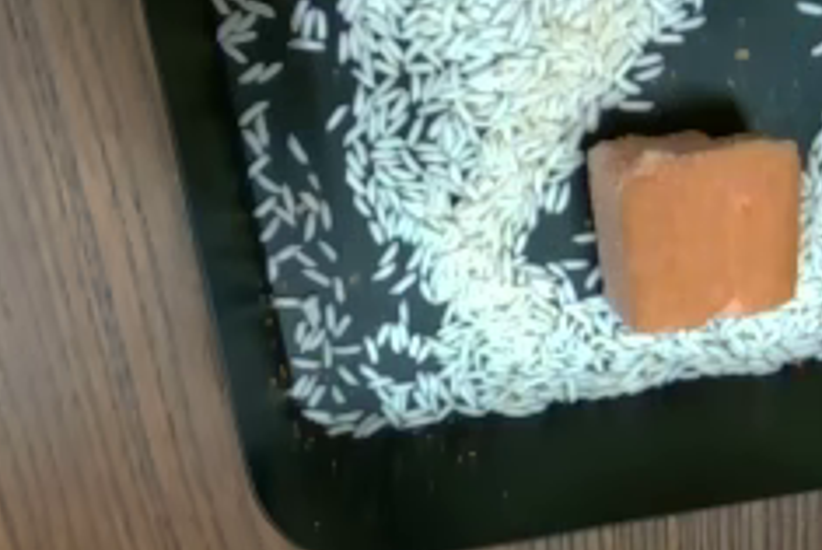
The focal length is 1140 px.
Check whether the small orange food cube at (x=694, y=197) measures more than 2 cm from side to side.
yes

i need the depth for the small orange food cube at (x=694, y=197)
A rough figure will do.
roughly 0.22 m

